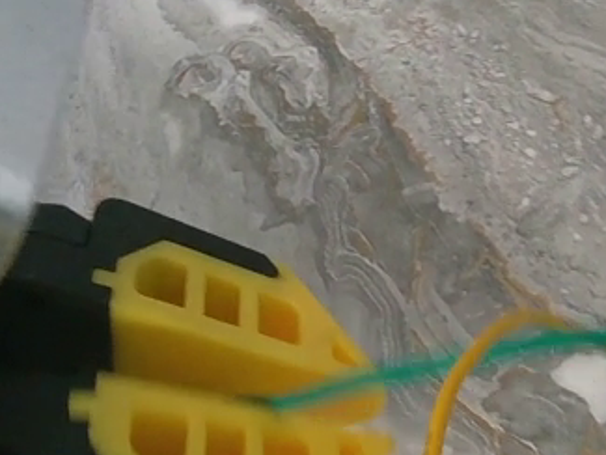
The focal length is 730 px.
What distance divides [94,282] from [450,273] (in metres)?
0.140

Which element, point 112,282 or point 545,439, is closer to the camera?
point 112,282

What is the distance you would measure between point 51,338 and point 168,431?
0.028 metres

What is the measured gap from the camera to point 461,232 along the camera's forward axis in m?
0.249

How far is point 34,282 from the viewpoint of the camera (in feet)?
0.421

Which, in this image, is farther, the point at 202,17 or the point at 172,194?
the point at 202,17

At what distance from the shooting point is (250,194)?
294mm

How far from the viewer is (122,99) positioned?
0.346 meters

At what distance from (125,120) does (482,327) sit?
0.626 feet

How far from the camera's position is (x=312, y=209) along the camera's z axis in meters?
0.279

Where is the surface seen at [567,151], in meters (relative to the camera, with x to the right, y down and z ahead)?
(0.091, -0.026, 0.242)

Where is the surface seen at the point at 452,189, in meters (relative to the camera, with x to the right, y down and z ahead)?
(0.053, -0.014, 0.256)

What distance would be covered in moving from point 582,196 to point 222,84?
0.163m

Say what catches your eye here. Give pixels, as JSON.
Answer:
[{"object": "yellow cable", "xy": [442, 414]}, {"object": "green cable", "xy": [564, 345]}]

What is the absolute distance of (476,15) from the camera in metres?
0.279

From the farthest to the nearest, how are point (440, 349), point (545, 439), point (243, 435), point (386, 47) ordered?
point (386, 47), point (440, 349), point (545, 439), point (243, 435)

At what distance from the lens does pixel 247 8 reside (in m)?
0.333

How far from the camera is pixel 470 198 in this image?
0.252 m
